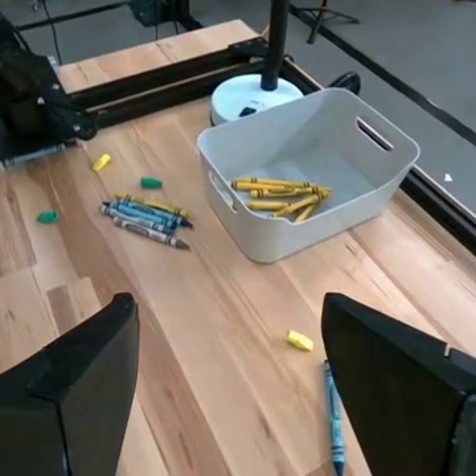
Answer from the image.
If a text caption were centered exactly between the yellow crayon located at <128, 197> and the blue crayon located at <335, 443>, on which side of the caption would the blue crayon located at <335, 443> be: right or left? -> right
If the yellow crayon located at <128, 197> were pushed sideways toward the image's nearest edge, would it go left or right? -> left
Would the yellow crayon located at <128, 197> need a longer hook than the blue crayon located at <335, 443> to pull it in to the camera? -> yes
If you rotated this photo by 180 degrees, would the blue crayon located at <335, 443> be the lower of the two, compared with the yellow crayon located at <128, 197>? -> no
